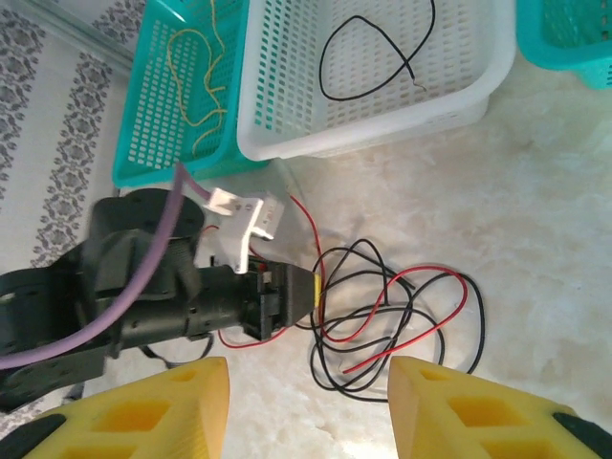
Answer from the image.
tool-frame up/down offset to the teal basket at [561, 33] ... Up by 3 inches.
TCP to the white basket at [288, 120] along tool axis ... 15 inches.
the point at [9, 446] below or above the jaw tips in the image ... Below.
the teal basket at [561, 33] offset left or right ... Right by 7 inches.
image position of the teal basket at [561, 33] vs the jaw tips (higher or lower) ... Higher.
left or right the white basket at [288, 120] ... Left.
